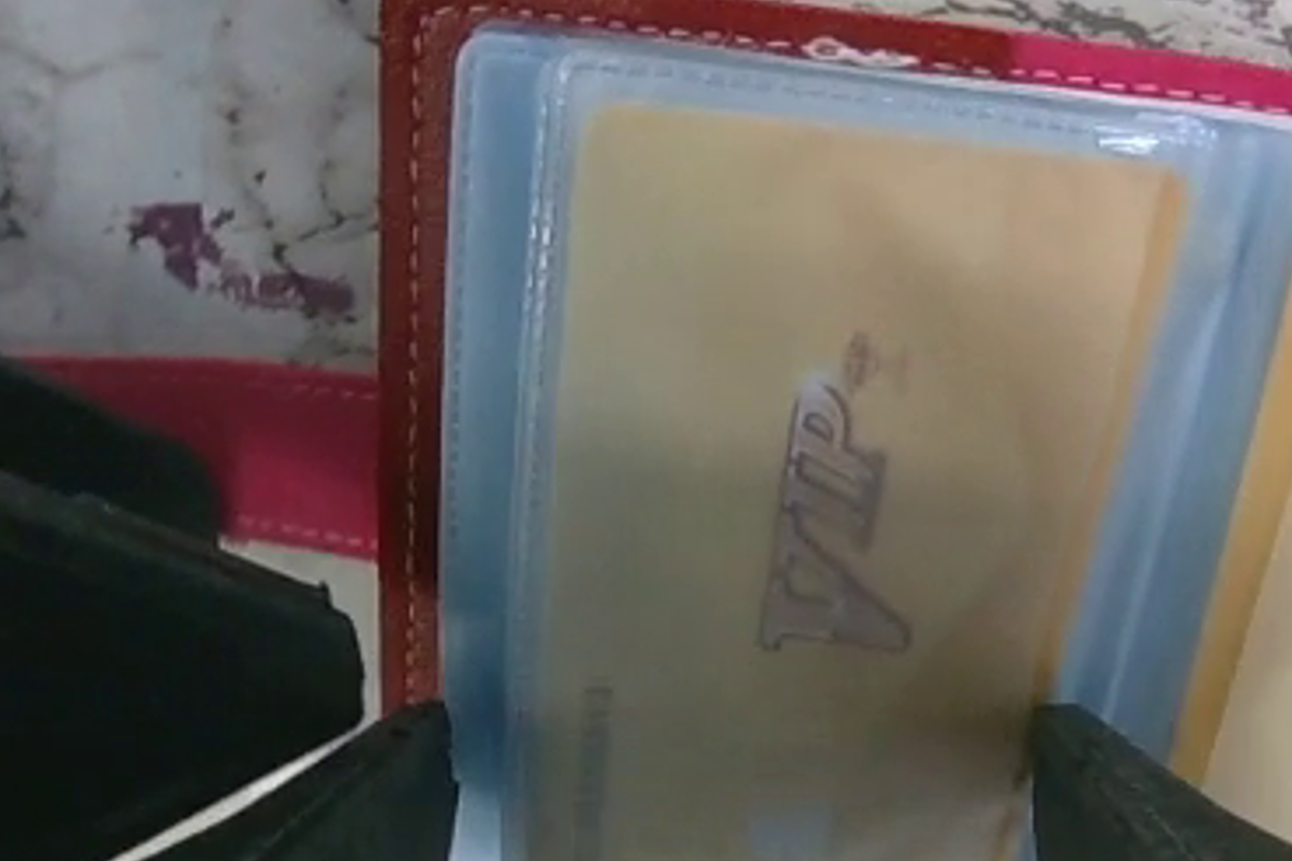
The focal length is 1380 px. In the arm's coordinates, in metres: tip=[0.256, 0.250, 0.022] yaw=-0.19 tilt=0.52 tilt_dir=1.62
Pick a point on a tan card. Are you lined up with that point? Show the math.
Tan card: pixel (856, 351)
Going straight down, the gripper lands at: (738, 742)
Gap right in the picture ≈ 0.014 m
Gap up in the picture ≈ 0.044 m
Picture right, in the arm's axes = (cos(yaw), sin(yaw)) = (cos(-0.19), sin(-0.19)) = (0.982, -0.189)
Picture up, in the arm's axes = (-sin(yaw), cos(yaw)) = (0.189, 0.982)
Move = gap right × picture right + gap up × picture up = 0.014 × (0.982, -0.189) + 0.044 × (0.189, 0.982) = (0.022, 0.041) m
New position = tip + move = (0.256, 0.250) + (0.022, 0.041) = (0.278, 0.291) m
Distance to move = √(0.022² + 0.041²) = 0.047 m
Lined up (within 0.02 m)? 0.047 ≥ 0.02, so no
